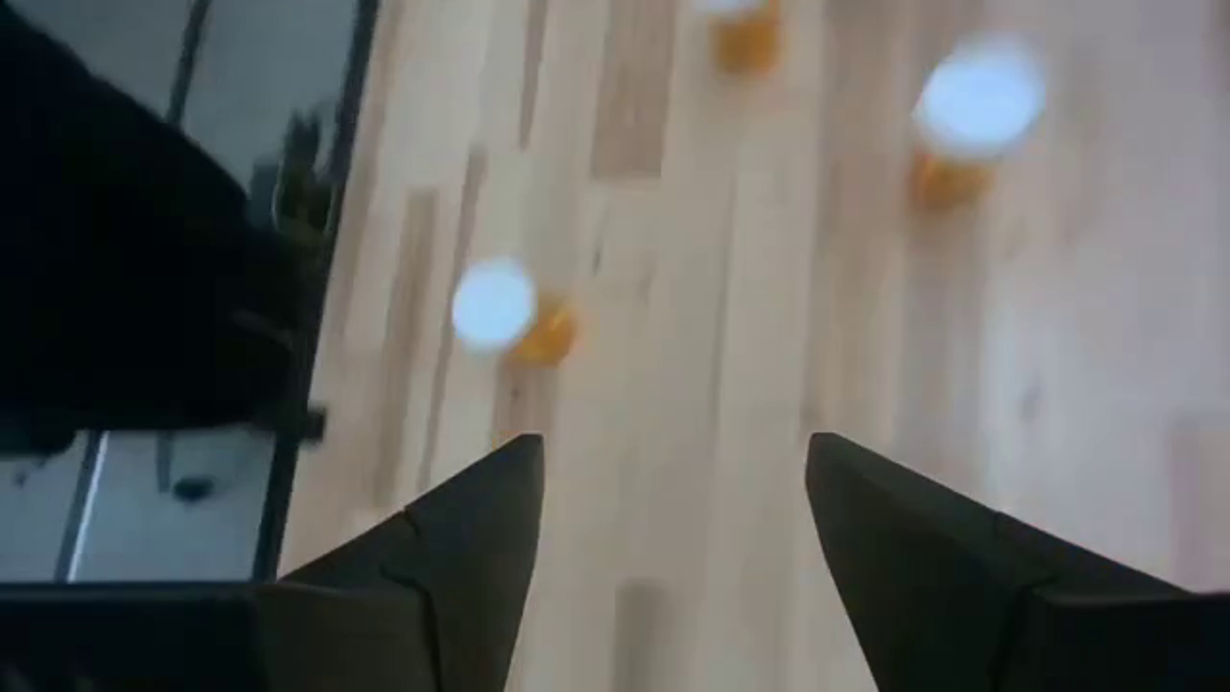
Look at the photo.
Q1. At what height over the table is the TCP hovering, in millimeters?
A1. 222

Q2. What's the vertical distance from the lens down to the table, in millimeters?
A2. 331

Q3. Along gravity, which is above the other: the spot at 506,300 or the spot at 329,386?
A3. spot at 506,300

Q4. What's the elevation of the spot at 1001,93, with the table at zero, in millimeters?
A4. 66

